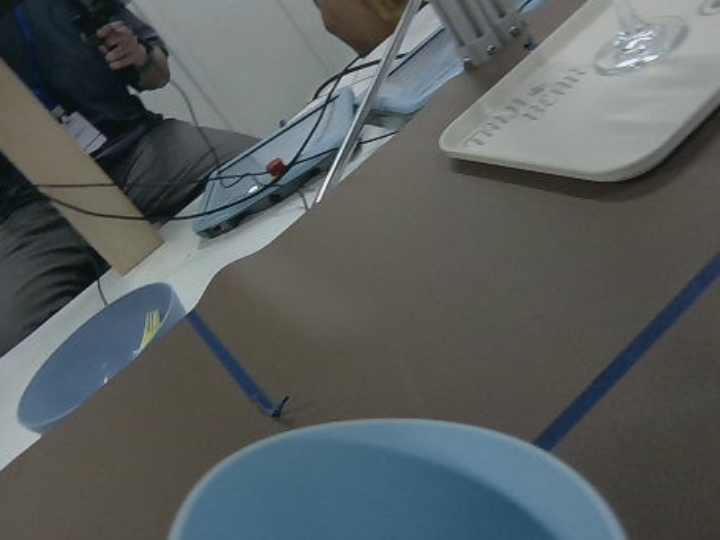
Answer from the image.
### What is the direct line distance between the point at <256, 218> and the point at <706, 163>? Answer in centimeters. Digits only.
72.9

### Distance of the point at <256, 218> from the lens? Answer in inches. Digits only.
41.5

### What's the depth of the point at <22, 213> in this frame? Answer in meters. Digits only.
1.460

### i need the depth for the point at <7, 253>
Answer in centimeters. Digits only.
139.5

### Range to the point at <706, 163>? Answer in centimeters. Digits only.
41.2

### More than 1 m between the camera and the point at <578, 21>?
No.

